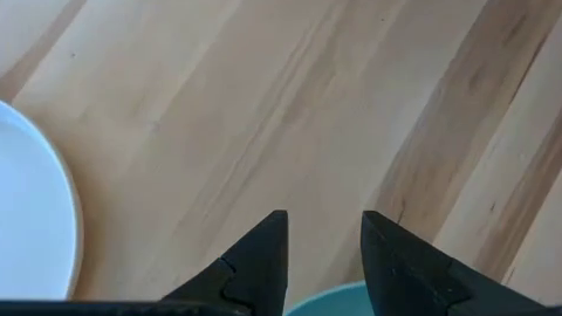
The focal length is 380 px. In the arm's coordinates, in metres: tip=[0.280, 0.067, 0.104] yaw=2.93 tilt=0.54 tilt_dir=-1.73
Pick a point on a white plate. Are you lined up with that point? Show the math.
White plate: at (0, 231)
Spot straight below the gripper: (319, 232)
Offset right in the picture ≈ -0.191 m
Offset up in the picture ≈ 0.001 m
Picture right, in the arm's axes = (cos(yaw), sin(yaw)) = (cos(2.93), sin(2.93)) = (-0.978, 0.210)
Picture up, in the arm's axes = (-sin(yaw), cos(yaw)) = (-0.210, -0.978)
Move = offset right * picture right + offset up * picture up = -0.191 * (-0.978, 0.210) + 0.001 * (-0.210, -0.978) = (0.187, -0.041) m
New position = tip + move = (0.280, 0.067) + (0.187, -0.041) = (0.467, 0.026) m
Distance to move = sqrt(0.187^2 + (-0.041)^2) = 0.191 m
Lined up (within 0.02 m)? 0.191 >= 0.02, so no
